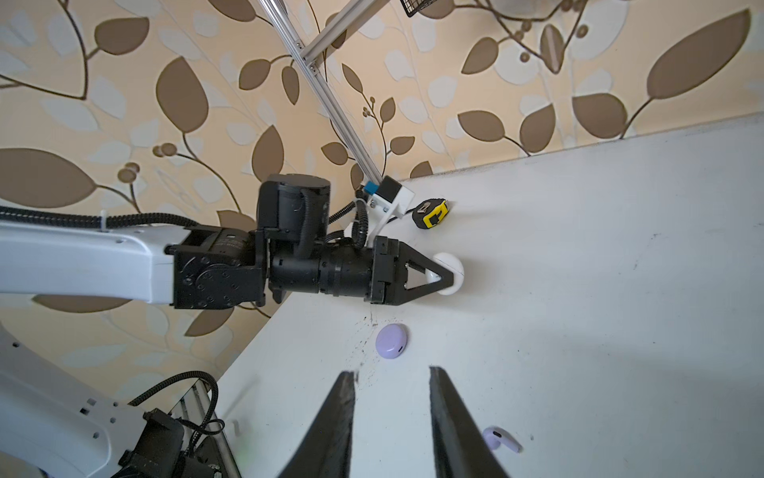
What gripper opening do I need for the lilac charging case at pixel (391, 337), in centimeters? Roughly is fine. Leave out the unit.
5
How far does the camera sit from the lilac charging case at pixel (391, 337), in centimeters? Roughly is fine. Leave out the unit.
40
